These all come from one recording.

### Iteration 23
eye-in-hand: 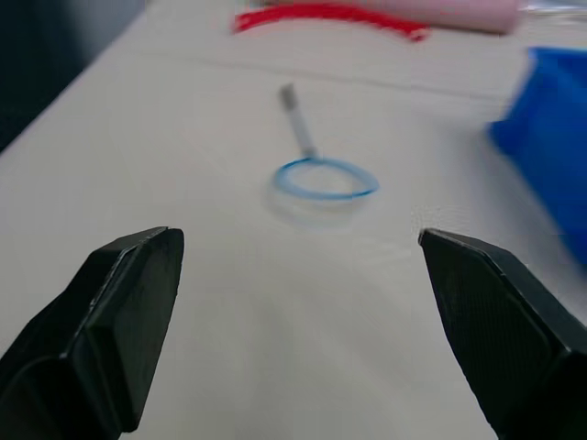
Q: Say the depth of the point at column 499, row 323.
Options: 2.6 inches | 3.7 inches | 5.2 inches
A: 2.6 inches

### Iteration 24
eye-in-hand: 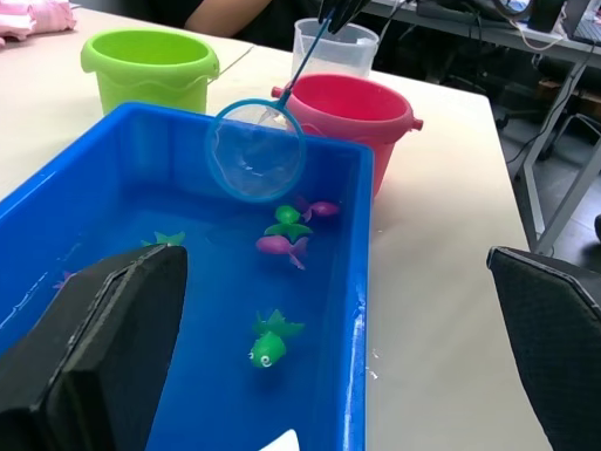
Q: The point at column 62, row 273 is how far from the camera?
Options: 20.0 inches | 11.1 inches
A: 11.1 inches
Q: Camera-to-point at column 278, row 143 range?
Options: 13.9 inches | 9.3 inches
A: 13.9 inches
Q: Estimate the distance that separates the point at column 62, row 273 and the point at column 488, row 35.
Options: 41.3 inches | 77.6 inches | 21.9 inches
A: 41.3 inches
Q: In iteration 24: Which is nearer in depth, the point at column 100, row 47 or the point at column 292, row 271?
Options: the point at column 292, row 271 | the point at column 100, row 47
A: the point at column 292, row 271

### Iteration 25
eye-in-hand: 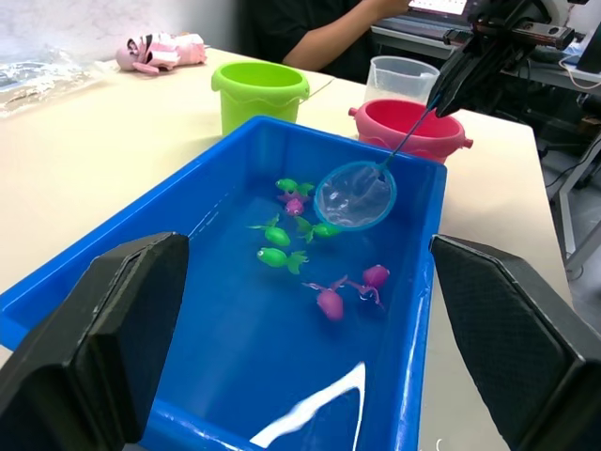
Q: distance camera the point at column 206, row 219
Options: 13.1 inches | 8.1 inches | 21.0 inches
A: 13.1 inches
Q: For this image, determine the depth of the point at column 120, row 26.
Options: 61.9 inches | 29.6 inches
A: 29.6 inches
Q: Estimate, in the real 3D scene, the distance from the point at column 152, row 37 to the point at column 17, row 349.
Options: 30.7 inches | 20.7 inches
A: 30.7 inches
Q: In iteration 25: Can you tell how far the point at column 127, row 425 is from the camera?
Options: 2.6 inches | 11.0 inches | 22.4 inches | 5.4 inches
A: 2.6 inches
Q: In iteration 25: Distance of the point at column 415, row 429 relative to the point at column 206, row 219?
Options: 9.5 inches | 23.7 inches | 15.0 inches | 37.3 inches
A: 9.5 inches
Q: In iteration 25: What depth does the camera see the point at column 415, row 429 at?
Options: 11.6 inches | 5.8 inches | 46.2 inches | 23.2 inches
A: 5.8 inches
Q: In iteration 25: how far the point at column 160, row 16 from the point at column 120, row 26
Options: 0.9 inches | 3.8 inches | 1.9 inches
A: 3.8 inches
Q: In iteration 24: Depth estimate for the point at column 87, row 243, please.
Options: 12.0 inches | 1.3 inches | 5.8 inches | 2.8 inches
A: 12.0 inches
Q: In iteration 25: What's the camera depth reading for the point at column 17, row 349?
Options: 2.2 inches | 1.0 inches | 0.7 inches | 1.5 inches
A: 2.2 inches
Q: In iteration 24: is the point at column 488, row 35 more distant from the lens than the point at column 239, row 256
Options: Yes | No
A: Yes
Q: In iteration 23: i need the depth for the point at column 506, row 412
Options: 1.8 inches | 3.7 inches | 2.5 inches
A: 2.5 inches
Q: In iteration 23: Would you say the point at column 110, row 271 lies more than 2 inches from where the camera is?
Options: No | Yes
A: Yes
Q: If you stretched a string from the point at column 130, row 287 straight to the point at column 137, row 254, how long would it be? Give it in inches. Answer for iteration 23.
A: 0.3 inches
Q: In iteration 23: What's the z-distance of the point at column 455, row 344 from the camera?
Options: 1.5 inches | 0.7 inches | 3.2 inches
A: 3.2 inches
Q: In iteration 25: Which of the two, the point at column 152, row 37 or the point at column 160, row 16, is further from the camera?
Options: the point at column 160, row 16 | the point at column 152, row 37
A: the point at column 160, row 16
